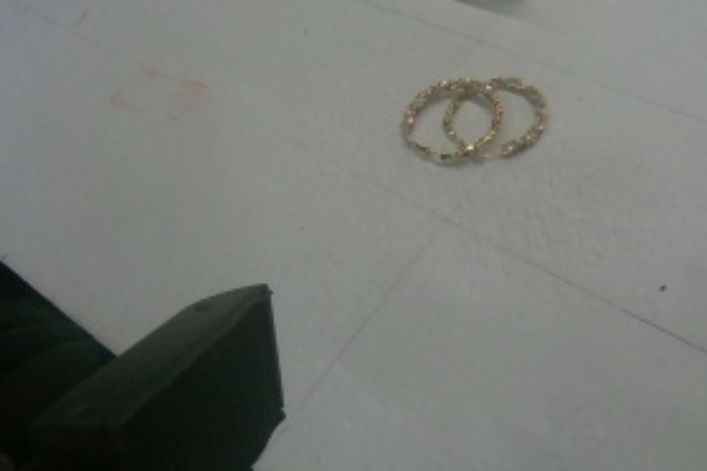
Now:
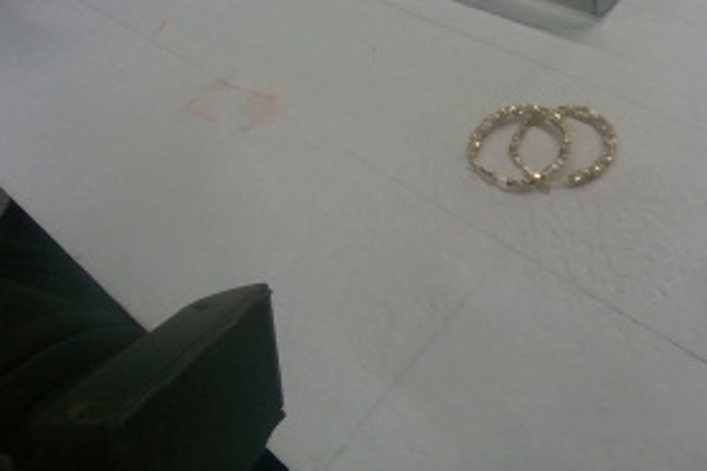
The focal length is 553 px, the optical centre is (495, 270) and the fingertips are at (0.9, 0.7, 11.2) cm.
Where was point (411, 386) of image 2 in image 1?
[353, 360]
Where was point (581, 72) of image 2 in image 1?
[513, 44]
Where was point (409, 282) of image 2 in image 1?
[347, 259]
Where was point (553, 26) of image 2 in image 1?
[484, 1]
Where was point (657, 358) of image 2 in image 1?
[592, 317]
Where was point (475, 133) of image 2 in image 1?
[408, 109]
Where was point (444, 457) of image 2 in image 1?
[388, 427]
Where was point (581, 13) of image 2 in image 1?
out of view
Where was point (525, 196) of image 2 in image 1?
[460, 168]
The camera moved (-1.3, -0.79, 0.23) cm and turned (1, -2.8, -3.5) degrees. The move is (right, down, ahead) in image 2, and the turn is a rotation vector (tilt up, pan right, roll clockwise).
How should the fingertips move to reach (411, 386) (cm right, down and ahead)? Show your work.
In image 1: (353, 360)
Lens distortion: small
Corrected for the turn = (353, 360) rotated by (-1, 2.8, 3.5) degrees = (376, 361)
Shift in x = 376 - 411 = -35 px
Pixels from centre = 376 - 495 = -119 px
Depth = (focal length * move right - pixels from centre * move ahead) / shift = (553 * (-1.3) - (-119) * 0.23) / (-35) = (-718.9 - (-27.37)) / (-35) = -691.53 / (-35) = 19.8 cm
Right of the camera = (x - centre x) * depth / focal length = (411 - 495) * 19.8 / 553 = -3.0 cm
Down from the camera = (y - centre y) * depth / focal length = (386 - 270) * 19.8 / 553 = 4.2 cm
From the fingertips = (right, down, depth) - fingertips = (-3.0, 4.2, 19.8) - (0.9, 0.7, 11.2) = (-3.9, 3.5, 8.6) cm
Is that point where the fingertips would close? no
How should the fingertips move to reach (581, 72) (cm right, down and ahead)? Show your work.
In image 1: (513, 44)
Lens distortion: small
Corrected for the turn = (513, 44) rotated by (-1, 2.8, 3.5) degrees = (553, 57)
Shift in x = 553 - 581 = -28 px
Pixels from centre = 553 - 495 = 58 px
Depth = (focal length * move right - pixels from centre * move ahead) / shift = (553 * (-1.3) - 58 * 0.23) / (-28) = (-718.9 - 13.34) / (-28) = -732.24 / (-28) = 26.2 cm
Right of the camera = (x - centre x) * depth / focal length = (581 - 495) * 26.2 / 553 = 4.1 cm
Down from the camera = (y - centre y) * depth / focal length = (72 - 270) * 26.2 / 553 = -9.4 cm
From the fingertips = (right, down, depth) - fingertips = (4.1, -9.4, 26.2) - (0.9, 0.7, 11.2) = (3.2, -10.1, 15.0) cm
Is that point where the fingertips would close? no
